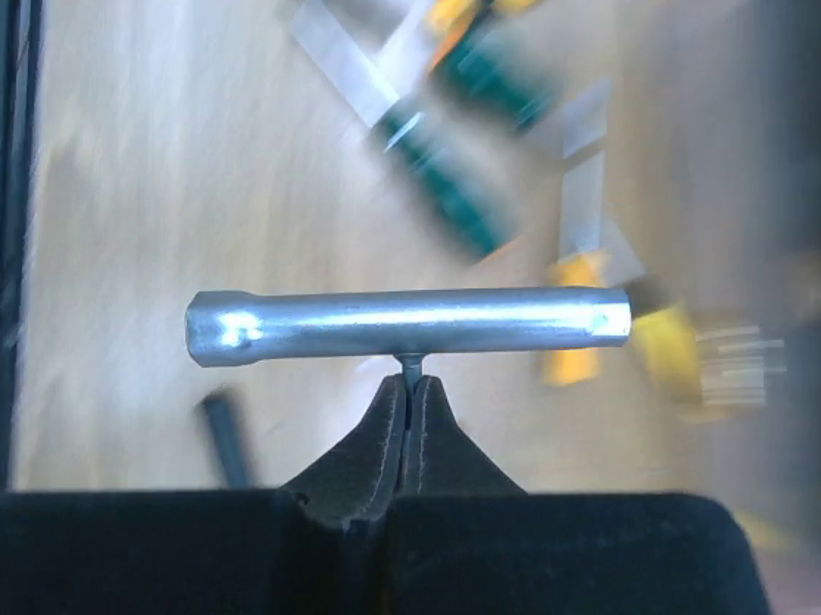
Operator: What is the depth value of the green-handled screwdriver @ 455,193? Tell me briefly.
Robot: Relative to the camera, the green-handled screwdriver @ 455,193 sits at a depth of 0.288 m.
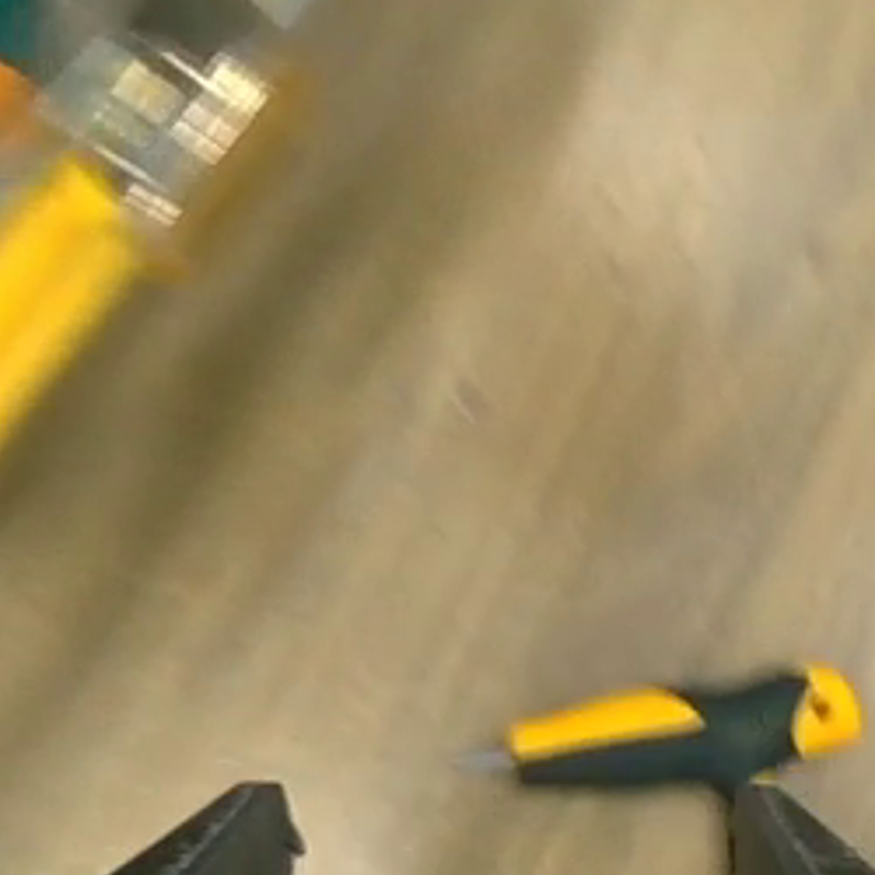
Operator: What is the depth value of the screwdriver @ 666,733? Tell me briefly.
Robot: Relative to the camera, the screwdriver @ 666,733 sits at a depth of 0.301 m.
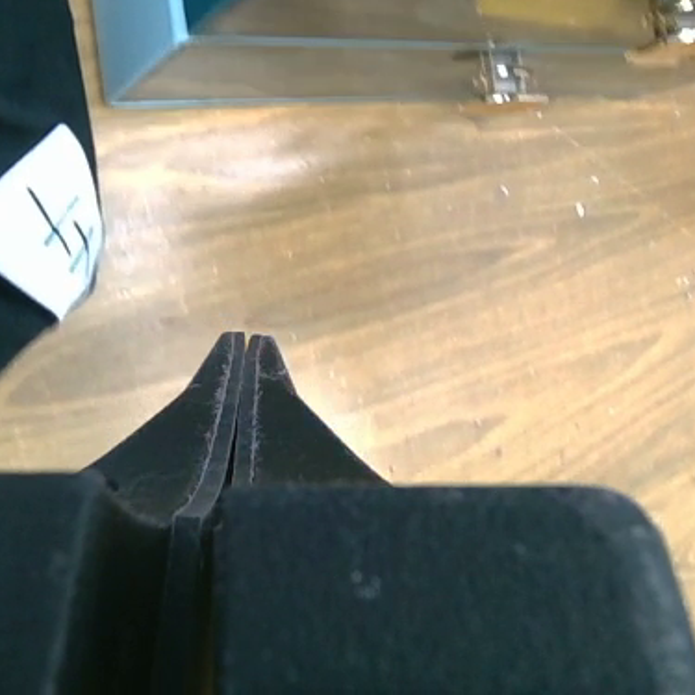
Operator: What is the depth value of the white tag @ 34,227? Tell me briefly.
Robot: Relative to the camera, the white tag @ 34,227 sits at a depth of 0.201 m.
